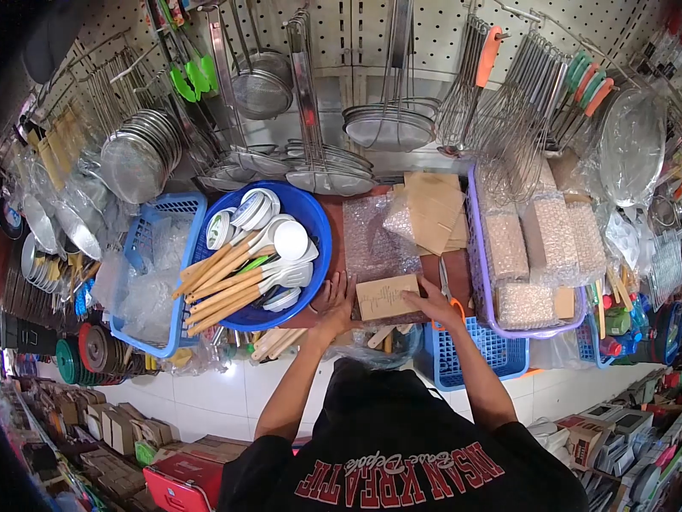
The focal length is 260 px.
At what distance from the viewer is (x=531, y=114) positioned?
14.84 inches

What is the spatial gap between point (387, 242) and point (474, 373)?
37.7 centimetres

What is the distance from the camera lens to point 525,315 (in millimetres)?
420

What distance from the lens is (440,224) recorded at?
623 mm

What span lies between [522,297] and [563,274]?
10.4 centimetres

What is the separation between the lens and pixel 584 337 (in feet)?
2.156

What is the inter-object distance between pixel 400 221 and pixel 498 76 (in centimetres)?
40.5

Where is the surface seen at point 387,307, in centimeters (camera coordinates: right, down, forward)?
(9.7, 10.8, 54.0)

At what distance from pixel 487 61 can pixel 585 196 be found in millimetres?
375

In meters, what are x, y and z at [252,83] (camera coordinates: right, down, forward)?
(-0.133, -0.245, 0.303)

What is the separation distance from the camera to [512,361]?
853 millimetres

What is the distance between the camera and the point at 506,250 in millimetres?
455

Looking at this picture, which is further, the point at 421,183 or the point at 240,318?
the point at 421,183

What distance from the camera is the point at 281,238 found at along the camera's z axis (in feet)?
1.954

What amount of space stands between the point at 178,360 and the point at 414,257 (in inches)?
39.54

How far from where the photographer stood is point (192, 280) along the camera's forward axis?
1.626 feet

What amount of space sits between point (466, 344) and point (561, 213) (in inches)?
12.87

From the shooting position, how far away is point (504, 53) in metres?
0.294

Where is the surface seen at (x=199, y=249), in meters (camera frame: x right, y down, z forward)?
(-0.351, -0.015, 0.582)
